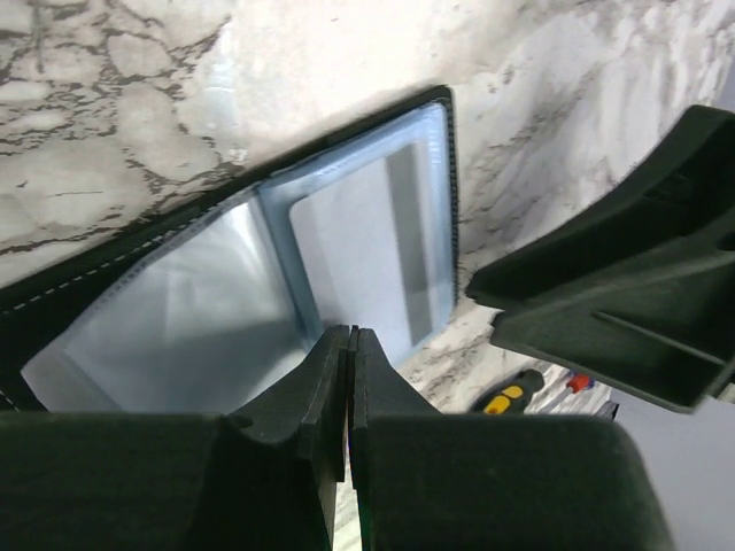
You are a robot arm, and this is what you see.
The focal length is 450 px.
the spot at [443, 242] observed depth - 18.3 cm.
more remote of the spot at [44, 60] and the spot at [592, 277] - The spot at [592, 277].
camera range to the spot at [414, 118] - 14.9 cm.
